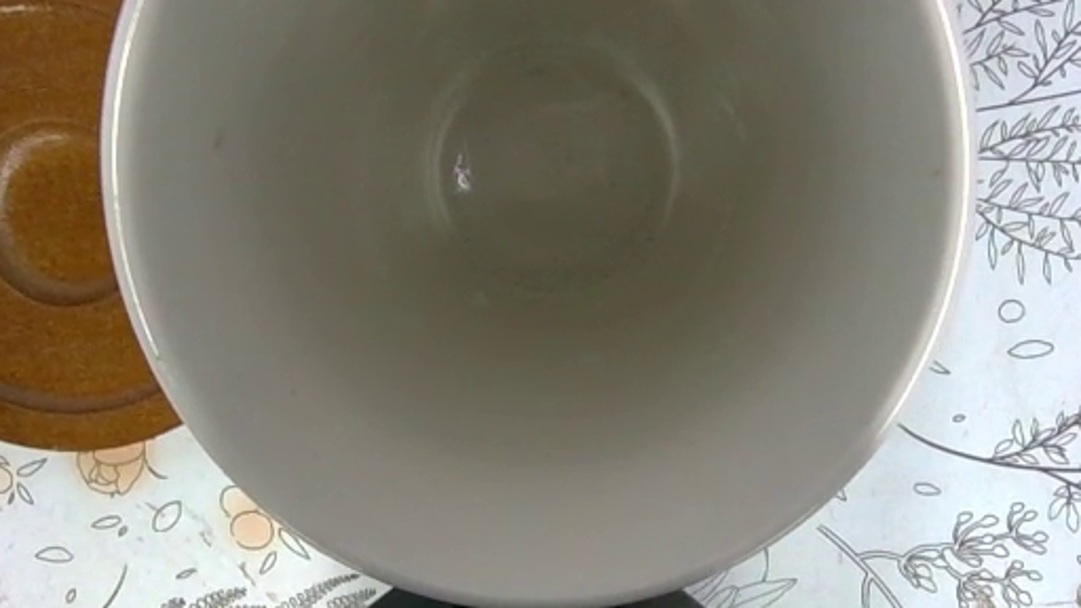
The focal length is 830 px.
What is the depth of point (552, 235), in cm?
15.4
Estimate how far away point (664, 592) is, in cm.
9.0
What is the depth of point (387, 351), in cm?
10.9
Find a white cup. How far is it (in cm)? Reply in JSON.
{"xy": [539, 216], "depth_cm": 15.3}
